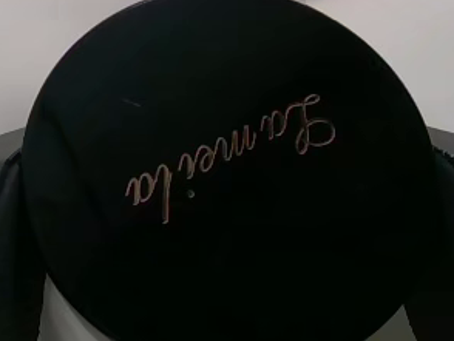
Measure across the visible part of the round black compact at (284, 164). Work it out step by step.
True size ≈ 5.0 cm
Edges: (41, 246), (422, 119)
Size in the image = √((422 − 41)² + (246 − 119)²) = 402 px
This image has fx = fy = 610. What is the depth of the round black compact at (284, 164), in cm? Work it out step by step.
Distance from the camera = focal length × true size ÷ size in the image = 610 × 5.0 ÷ 402 = 7.6 cm
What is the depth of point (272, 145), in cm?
7.6
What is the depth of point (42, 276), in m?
0.09
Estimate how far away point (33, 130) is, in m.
0.07
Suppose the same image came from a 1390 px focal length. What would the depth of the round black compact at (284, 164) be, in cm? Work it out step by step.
Distance from the camera = focal length × true size ÷ size in the image = 1390 × 5.0 ÷ 402 = 17.3 cm
